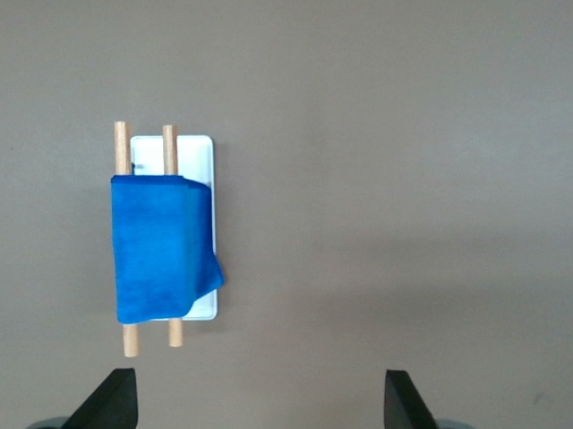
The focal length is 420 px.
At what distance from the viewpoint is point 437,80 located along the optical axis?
558 mm

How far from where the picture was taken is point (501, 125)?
562 mm

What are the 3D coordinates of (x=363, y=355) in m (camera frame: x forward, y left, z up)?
(0.571, -0.106, -0.195)

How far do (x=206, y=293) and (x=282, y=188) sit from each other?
6.59 inches

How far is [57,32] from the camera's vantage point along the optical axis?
546mm

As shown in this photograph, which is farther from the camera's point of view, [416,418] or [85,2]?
[85,2]

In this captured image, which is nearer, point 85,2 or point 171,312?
point 171,312

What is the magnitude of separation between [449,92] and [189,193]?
363mm

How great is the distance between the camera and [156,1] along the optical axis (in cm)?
54.7

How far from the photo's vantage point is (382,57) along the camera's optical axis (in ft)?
1.82

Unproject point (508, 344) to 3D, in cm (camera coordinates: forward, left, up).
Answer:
(57.4, -30.9, -18.2)

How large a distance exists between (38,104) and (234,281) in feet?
1.12

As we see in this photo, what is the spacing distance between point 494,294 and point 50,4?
0.70m

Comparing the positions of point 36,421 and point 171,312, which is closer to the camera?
point 171,312

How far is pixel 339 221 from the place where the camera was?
0.56 m

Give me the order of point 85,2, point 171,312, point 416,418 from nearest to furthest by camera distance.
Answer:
point 416,418 < point 171,312 < point 85,2

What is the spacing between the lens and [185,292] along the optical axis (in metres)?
0.44

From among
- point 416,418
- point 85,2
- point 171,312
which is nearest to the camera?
point 416,418

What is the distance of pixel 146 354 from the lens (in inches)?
22.24

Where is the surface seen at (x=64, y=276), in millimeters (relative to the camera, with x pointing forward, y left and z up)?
(558, 297, -83)

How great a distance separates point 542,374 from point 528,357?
0.103 feet

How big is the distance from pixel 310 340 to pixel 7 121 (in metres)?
0.49

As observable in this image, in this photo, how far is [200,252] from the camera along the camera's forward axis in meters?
0.50
